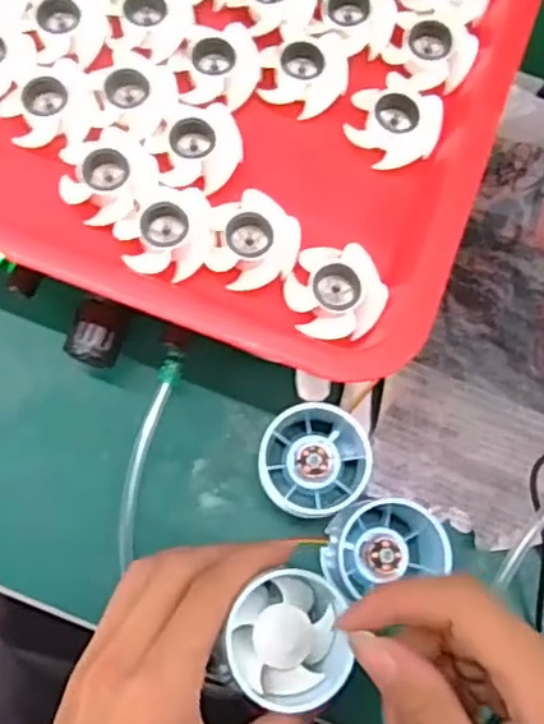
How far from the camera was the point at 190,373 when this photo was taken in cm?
39.8

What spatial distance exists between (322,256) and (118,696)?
0.643ft

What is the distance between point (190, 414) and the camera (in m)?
0.393

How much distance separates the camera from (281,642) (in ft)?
0.953

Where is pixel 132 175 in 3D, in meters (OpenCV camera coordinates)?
(-0.064, -0.086, 0.340)

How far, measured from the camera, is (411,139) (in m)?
0.360

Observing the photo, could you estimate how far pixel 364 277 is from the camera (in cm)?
33.2

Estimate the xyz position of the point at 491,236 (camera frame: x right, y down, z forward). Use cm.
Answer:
(12.1, -6.9, 41.1)

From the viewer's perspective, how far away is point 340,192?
1.189ft

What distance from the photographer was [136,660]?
267 millimetres

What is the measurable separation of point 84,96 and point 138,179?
50 mm

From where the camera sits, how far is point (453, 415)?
1.266 feet

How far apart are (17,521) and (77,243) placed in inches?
6.10

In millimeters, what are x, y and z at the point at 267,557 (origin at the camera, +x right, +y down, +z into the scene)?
(-2, 79, 298)

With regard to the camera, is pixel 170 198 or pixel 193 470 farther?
pixel 193 470

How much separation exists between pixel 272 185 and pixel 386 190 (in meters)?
0.056

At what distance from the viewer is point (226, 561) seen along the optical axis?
0.292 metres

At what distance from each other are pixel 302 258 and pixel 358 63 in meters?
0.115

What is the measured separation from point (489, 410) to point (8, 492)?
0.257m

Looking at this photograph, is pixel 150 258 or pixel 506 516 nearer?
pixel 150 258

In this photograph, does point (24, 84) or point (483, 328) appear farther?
point (483, 328)
